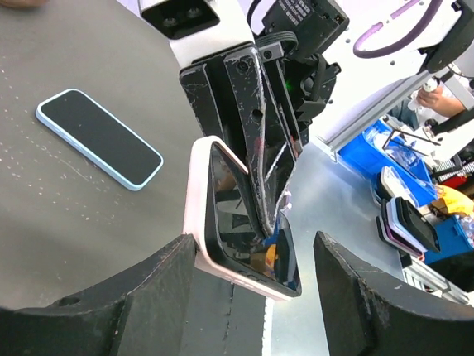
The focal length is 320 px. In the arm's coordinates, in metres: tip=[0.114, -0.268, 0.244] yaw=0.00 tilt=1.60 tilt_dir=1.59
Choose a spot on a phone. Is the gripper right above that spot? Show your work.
Phone: pixel (70, 113)
Where the gripper would land: (228, 259)
Offset right in the picture ≈ -0.125 m
Offset up in the picture ≈ 0.254 m
Picture right, in the arm's axes = (cos(yaw), sin(yaw)) = (cos(0.00), sin(0.00)) = (1.000, 0.000)
Picture up, in the arm's axes = (-sin(yaw), cos(yaw)) = (0.000, 1.000)
Move = offset right · picture right + offset up · picture up = -0.125 · (1.000, 0.000) + 0.254 · (0.000, 1.000) = (-0.125, 0.254) m
New position = tip + move = (0.114, -0.268) + (-0.125, 0.254) = (-0.011, -0.014) m
Length of the move = √((-0.125)² + 0.254²) = 0.283 m
Lined up (within 0.02 m)? 0.283 ≥ 0.02, so no
